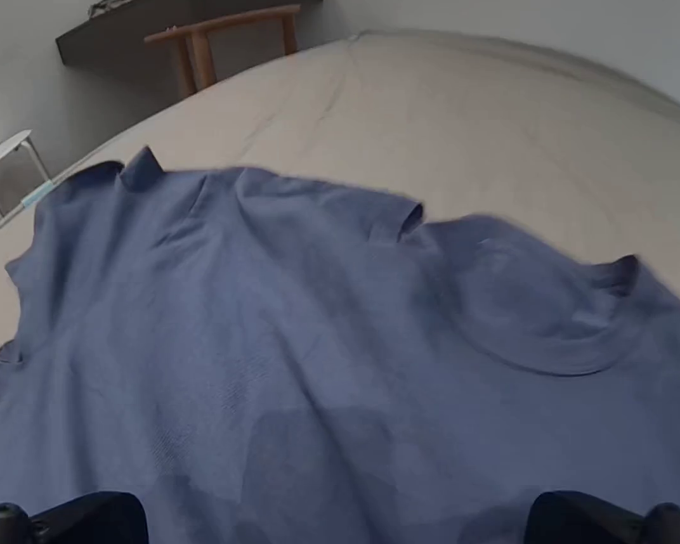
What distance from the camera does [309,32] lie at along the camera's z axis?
4.126 feet

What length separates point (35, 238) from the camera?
245 millimetres

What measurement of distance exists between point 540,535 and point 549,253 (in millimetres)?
160

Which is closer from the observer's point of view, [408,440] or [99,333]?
[408,440]

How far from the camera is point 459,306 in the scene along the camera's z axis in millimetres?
178

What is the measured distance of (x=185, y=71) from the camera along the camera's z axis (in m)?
0.982

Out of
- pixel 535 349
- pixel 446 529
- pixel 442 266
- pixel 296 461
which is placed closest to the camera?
pixel 446 529

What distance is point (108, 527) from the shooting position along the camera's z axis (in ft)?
0.183

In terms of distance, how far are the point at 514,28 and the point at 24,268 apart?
133.1 centimetres

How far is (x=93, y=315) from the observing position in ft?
0.616

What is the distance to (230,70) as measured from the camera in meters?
1.454

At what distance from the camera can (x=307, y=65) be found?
0.609 metres

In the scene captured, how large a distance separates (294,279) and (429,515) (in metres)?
0.136

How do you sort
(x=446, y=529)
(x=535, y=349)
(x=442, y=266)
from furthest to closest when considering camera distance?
(x=442, y=266)
(x=535, y=349)
(x=446, y=529)

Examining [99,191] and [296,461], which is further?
[99,191]

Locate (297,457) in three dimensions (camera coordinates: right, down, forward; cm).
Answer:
(-1.7, 7.1, 12.6)

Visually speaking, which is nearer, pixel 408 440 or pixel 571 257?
pixel 408 440

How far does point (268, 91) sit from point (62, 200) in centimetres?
32.8

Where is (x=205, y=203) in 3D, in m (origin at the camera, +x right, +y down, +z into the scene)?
(-0.099, -0.053, 0.255)

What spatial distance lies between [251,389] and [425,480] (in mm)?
83

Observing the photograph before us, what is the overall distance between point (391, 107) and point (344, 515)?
41.6 cm

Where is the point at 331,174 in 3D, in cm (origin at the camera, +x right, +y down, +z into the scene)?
(-0.7, -7.9, 28.5)

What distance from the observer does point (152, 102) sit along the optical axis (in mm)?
1626
